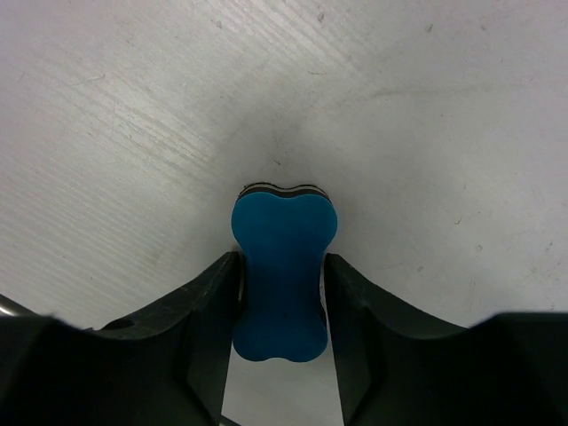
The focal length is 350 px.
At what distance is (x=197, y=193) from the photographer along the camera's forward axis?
5.58 inches

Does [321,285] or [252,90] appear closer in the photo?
[252,90]

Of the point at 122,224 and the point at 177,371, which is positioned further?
the point at 122,224

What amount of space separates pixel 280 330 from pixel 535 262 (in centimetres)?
11.8

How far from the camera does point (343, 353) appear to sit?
10.1 cm

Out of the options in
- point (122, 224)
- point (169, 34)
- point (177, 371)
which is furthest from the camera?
point (122, 224)

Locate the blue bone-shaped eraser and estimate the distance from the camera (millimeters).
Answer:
(284, 232), 128 millimeters

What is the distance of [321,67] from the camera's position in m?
0.128

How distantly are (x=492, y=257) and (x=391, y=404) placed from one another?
0.381 feet

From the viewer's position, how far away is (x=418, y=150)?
13.8cm

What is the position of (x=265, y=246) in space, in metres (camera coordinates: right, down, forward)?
(-0.006, 0.013, 0.130)

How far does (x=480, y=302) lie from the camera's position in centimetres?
16.1

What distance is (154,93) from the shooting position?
0.130 metres

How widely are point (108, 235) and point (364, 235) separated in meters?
0.108

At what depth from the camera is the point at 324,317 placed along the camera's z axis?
5.45 inches

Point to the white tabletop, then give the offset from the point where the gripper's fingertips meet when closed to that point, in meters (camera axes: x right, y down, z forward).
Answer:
(426, 133), offset (0.059, -0.049, -0.013)

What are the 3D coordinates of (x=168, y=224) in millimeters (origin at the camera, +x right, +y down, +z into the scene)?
(-48, 5, 146)

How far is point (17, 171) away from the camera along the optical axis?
138mm

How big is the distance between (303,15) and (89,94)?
0.084 m
